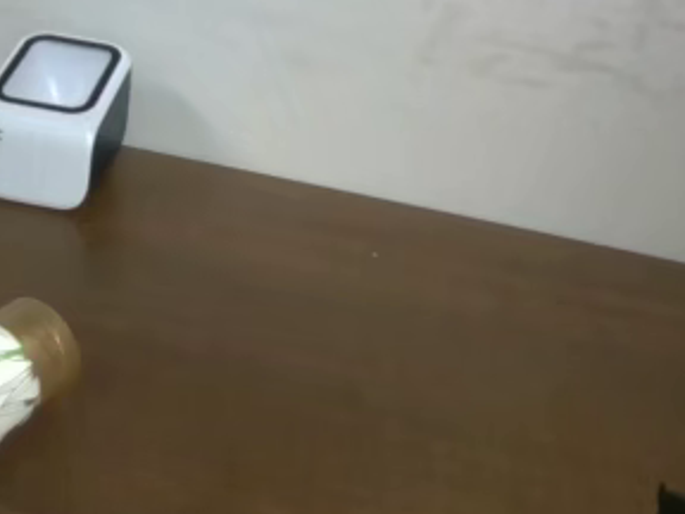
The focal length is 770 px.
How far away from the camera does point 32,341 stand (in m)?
0.32

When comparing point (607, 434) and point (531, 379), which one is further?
point (531, 379)

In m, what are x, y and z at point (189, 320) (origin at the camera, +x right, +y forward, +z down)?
(-0.087, 0.431, 0.036)

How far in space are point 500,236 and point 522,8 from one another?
0.550 feet

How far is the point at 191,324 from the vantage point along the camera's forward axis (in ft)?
1.41

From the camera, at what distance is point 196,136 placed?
24.65 inches

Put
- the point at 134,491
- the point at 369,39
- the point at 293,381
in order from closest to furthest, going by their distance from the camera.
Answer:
the point at 134,491 < the point at 293,381 < the point at 369,39

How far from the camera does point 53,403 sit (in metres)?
0.35

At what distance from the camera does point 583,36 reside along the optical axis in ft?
1.86

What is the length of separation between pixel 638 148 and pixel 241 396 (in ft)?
1.23

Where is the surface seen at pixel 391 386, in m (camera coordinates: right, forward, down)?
(0.025, 0.416, 0.069)

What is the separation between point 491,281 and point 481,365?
0.343ft

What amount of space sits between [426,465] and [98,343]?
0.18 meters

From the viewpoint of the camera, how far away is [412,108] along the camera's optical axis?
23.61 inches

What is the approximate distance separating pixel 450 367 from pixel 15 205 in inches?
12.10

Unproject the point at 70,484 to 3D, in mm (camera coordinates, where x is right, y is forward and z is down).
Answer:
(-114, 310, 95)

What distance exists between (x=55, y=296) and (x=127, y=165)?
0.647 feet

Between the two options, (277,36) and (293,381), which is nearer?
(293,381)

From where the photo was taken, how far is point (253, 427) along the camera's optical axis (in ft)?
1.20

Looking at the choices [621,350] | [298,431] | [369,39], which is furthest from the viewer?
[369,39]

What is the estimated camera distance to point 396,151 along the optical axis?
0.62m

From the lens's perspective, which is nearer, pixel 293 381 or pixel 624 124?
pixel 293 381

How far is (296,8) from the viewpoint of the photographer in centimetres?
57.2
